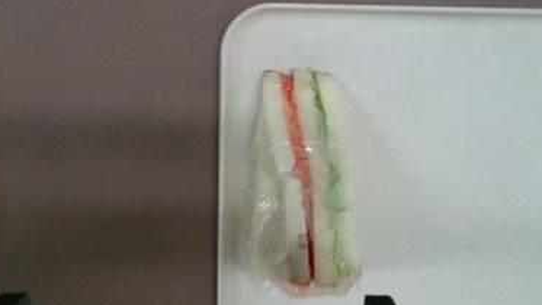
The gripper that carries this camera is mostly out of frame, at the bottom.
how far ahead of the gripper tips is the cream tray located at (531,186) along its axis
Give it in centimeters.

21.7 centimeters

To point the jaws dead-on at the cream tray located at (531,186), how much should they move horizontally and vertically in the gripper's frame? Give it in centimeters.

21.0 centimeters to the right, then 2.9 centimeters down

